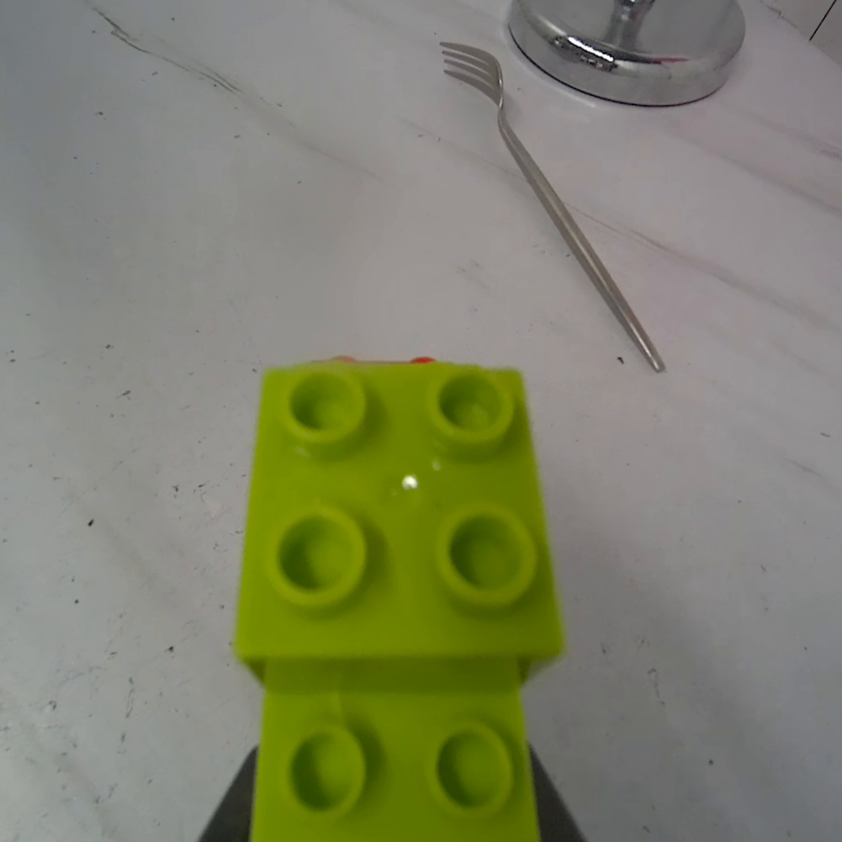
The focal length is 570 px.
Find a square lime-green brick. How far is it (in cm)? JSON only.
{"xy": [395, 557], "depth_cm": 6.3}
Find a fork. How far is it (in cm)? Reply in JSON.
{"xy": [473, 66], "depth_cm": 34.4}
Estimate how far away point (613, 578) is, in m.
0.201
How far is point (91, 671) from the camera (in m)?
0.175
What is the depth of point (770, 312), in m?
0.267
